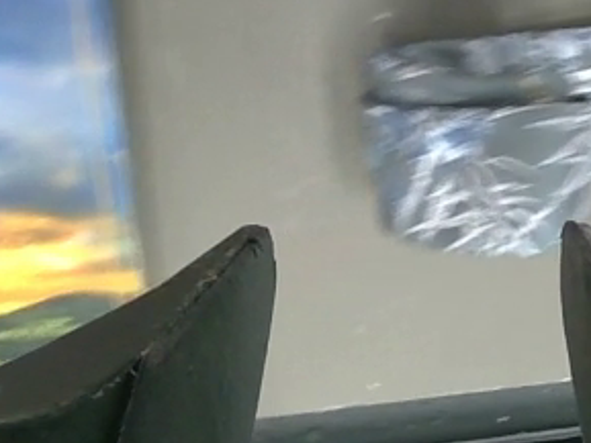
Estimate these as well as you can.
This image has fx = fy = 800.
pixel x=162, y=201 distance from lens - 25.9 cm
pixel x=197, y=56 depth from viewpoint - 23.7 cm
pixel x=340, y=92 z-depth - 24.3 cm
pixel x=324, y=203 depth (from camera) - 26.0 cm
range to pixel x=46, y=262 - 25.6 cm
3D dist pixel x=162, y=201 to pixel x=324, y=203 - 5.0 cm
